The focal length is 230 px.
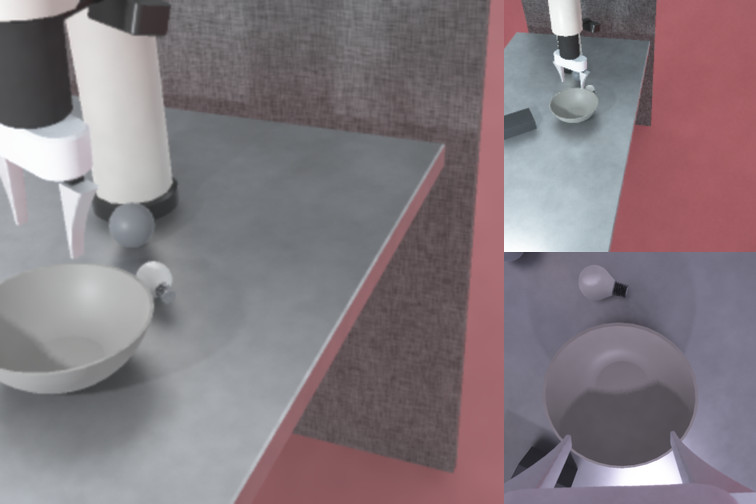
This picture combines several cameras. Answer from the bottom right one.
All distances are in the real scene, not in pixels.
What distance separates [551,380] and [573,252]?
0.129m

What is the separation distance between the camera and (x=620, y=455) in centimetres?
25.6

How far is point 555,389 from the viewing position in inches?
9.36

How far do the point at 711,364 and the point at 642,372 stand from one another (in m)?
0.078

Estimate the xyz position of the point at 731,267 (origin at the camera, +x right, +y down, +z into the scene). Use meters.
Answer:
(0.102, -0.112, 0.233)

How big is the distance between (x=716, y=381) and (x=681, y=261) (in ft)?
0.443

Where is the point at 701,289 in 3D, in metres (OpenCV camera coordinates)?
(0.075, -0.092, 0.240)

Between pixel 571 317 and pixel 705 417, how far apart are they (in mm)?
196

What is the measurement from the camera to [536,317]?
253mm

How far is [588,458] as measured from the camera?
0.245 meters

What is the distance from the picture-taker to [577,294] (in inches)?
9.64

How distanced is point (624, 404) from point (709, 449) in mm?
124

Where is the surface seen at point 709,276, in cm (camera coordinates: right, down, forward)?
(8.1, -10.4, 23.6)

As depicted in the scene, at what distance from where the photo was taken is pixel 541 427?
290 millimetres

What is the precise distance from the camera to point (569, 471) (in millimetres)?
294

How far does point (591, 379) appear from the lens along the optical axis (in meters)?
0.266

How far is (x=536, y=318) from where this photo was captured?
253 mm
